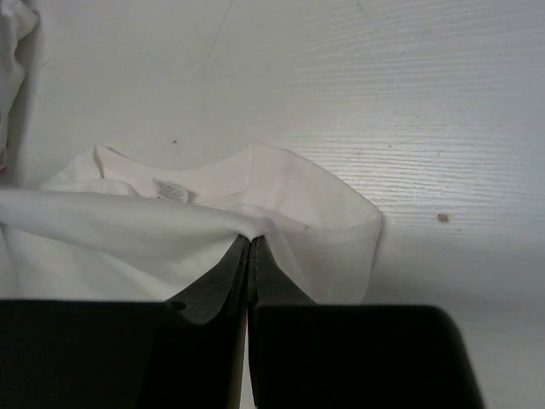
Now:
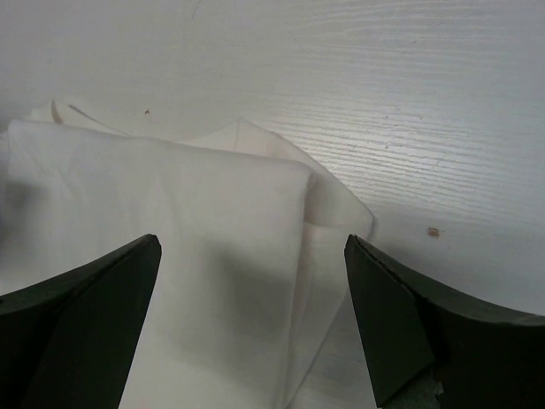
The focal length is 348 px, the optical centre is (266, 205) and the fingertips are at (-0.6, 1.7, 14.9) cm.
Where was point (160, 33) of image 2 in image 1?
[181, 73]
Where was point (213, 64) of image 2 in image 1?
[228, 93]
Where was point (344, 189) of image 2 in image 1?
[355, 190]
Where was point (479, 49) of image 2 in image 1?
[462, 50]
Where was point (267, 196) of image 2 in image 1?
[285, 207]
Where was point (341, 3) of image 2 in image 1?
[335, 28]
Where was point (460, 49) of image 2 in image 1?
[445, 53]
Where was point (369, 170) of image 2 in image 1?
[376, 168]
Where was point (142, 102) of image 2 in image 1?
[169, 134]
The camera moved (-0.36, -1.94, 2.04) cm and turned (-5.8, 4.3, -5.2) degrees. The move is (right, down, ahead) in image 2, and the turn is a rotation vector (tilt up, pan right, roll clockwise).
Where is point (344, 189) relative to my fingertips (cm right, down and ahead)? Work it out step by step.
In image 1: (355, 190)
Lens distortion: small
Without the rotation = (355, 190) rotated by (5.8, -4.3, 5.2) degrees = (331, 162)
Shift in y = 162 - 189 = -27 px
Pixels from centre = 162 - 205 = -43 px
Depth = (focal length × move down - pixels from centre × move ahead) / shift = (348 × (-1.94) - (-43) × 2.04) / (-27) = (-675.12 - (-87.72)) / (-27) = -587.4 / (-27) = 21.8 cm
Right of the camera = (x - centre x) × depth / focal length = (344 - 266) × 21.8 / 348 = 4.9 cm
Down from the camera = (y - centre y) × depth / focal length = (189 - 205) × 21.8 / 348 = -1.0 cm
Offset = (right, down, depth) - fingertips = (4.9, -1.0, 21.8) - (-0.6, 1.7, 14.9) = (5.5, -2.7, 6.9) cm
Between the fingers? no
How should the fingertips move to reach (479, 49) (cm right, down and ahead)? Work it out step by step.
In image 1: (462, 50)
Lens distortion: small
Without the rotation = (462, 50) rotated by (5.8, -4.3, 5.2) degrees = (452, 31)
Shift in x = 452 - 479 = -27 px
Pixels from centre = 452 - 266 = 186 px
Depth = (focal length × move right - pixels from centre × move ahead) / shift = (348 × (-0.36) - 186 × 2.04) / (-27) = (-125.28 - 379.44) / (-27) = -504.72 / (-27) = 18.7 cm
Right of the camera ≈ 11.6 cm
Down from the camera ≈ -8.5 cm
Offset = (right, down, depth) - fingertips = (11.6, -8.5, 18.7) - (-0.6, 1.7, 14.9) = (12.2, -10.2, 3.8) cm
Between the fingers? no
